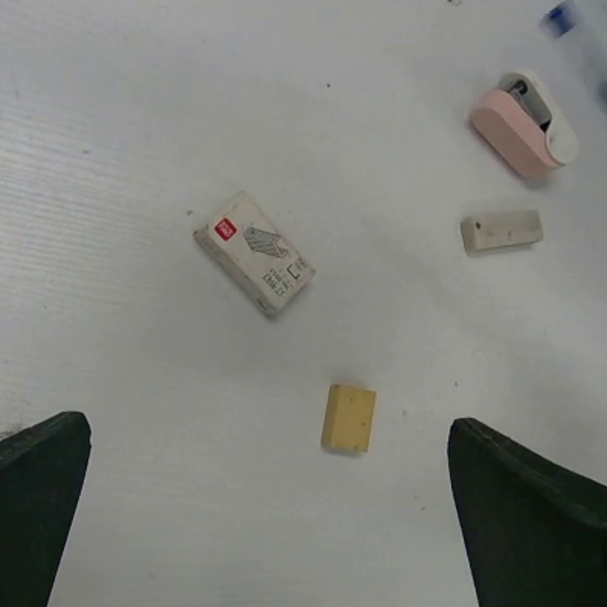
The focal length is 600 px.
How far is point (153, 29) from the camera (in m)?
0.287
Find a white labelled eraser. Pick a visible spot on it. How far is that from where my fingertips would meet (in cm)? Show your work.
Where the fingertips would meet: pixel (264, 426), depth ~ 14.9 cm
White labelled eraser: pixel (240, 238), depth ~ 28.2 cm
Ahead = object depth - fingertip depth = 28.2 - 14.9 = 13.3 cm
Right of the fingertips ~ -1.7 cm
Down from the fingertips ~ -7.4 cm
Total distance = sqrt(ahead**2 + right**2 + down**2) = sqrt(13.3**2 + (-1.7)**2 + (-7.4)**2) = 15.3 cm
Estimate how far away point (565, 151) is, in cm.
35.7
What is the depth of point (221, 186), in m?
0.296
